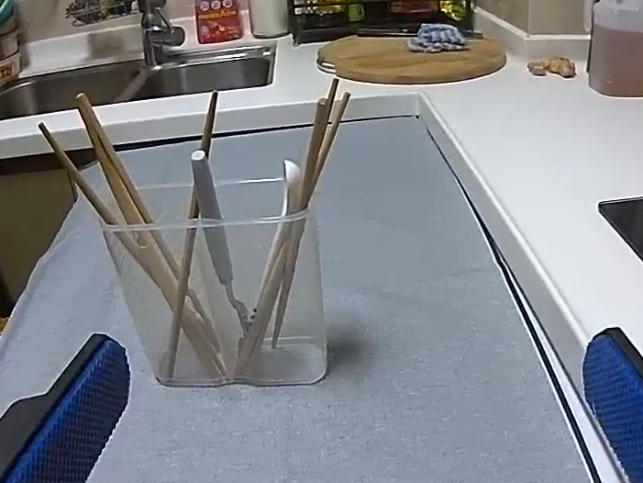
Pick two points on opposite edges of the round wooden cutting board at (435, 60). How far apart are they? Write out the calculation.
Real span ≈ 33.7 cm
Edge pixels: (318, 58), (503, 62)
Span in pixels = √((503 − 318)² + (62 − 58)²) = 185 px
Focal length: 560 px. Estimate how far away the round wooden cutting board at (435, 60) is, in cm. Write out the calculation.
Depth = focal length × real span / span in pixels = 560 × 33.7 / 185 = 102.0 cm
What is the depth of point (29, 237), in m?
0.900
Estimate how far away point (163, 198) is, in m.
0.388
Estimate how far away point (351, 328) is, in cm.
46.8
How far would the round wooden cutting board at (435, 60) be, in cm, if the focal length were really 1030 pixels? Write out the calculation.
Depth = focal length × real span / span in pixels = 1030 × 33.7 / 185 = 187.6 cm
